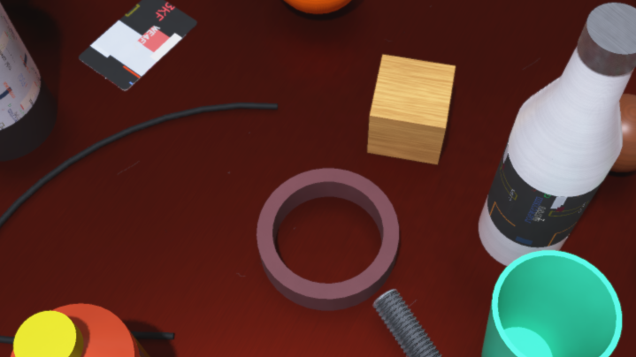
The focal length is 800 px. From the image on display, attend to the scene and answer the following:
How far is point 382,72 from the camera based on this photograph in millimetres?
572

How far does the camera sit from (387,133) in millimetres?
572

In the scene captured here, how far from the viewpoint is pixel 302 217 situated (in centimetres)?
57.9

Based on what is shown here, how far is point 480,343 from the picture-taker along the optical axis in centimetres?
53.4

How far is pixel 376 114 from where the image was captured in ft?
1.823

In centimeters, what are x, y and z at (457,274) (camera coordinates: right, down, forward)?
(9.7, 6.7, 55.6)

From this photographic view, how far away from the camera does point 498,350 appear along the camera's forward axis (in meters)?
0.451

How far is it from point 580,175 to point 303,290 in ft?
0.640

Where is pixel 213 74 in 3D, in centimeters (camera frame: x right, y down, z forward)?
(-8.3, -8.3, 63.9)

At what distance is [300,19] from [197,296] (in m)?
0.249

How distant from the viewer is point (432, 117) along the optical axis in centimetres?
55.4

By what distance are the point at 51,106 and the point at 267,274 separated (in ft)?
0.708

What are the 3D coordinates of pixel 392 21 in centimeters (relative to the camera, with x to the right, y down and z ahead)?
(6.2, -13.0, 66.0)

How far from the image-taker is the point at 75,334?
0.395 m

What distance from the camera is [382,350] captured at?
1.749ft
